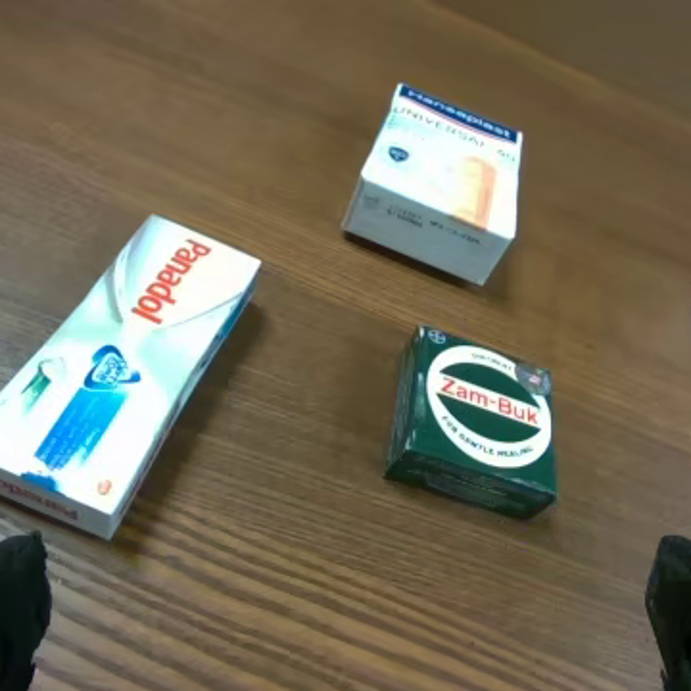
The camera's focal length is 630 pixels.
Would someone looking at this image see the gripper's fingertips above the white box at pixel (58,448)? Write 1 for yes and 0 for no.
0
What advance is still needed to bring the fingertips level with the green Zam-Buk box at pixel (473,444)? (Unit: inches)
4.8
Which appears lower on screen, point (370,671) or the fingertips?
point (370,671)
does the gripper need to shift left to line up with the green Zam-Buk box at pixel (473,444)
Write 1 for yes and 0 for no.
0
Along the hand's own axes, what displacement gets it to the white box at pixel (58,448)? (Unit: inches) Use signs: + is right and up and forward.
[-3.4, -1.4, 3.1]
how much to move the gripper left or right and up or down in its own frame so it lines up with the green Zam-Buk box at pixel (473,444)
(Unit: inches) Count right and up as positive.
[1.8, -2.5]
